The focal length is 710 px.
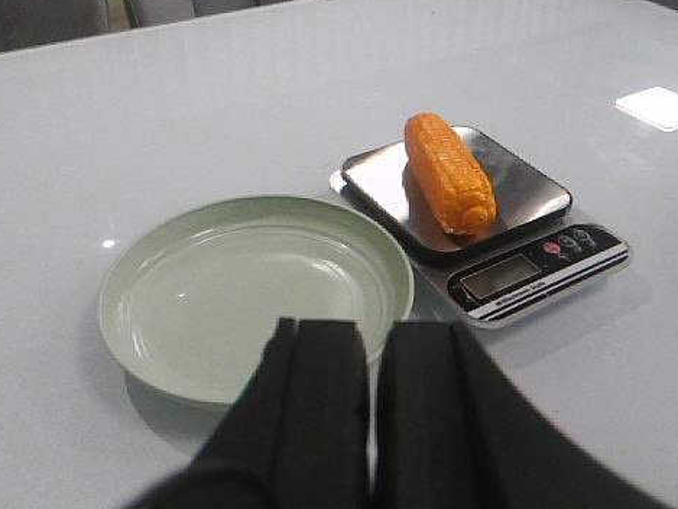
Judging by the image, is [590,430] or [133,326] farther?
[133,326]

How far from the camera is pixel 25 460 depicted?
396 mm

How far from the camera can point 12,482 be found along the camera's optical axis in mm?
387

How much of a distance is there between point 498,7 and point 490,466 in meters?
0.949

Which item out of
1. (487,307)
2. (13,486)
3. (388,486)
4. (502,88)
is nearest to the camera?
(388,486)

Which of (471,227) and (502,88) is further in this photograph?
(502,88)

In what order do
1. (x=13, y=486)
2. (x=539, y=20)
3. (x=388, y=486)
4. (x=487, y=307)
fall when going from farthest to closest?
1. (x=539, y=20)
2. (x=487, y=307)
3. (x=13, y=486)
4. (x=388, y=486)

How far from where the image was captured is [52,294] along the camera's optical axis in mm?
496

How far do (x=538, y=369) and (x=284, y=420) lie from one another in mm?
379

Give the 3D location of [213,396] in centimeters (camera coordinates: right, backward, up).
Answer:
(-7.1, -41.2, -8.0)

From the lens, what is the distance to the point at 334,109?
0.709 m

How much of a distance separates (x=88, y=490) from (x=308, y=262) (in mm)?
200

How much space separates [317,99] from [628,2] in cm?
51.3

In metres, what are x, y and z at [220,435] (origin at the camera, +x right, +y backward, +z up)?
(-0.014, -0.086, -0.021)

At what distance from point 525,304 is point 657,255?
143 millimetres

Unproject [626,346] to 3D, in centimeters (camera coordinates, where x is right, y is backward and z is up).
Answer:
(18.5, -45.4, -5.9)

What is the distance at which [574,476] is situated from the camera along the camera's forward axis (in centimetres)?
7.3

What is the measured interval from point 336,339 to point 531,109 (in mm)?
652

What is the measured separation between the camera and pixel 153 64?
2.609ft

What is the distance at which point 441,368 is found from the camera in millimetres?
100

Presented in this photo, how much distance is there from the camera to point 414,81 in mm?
759

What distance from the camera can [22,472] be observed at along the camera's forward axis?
39.1 cm
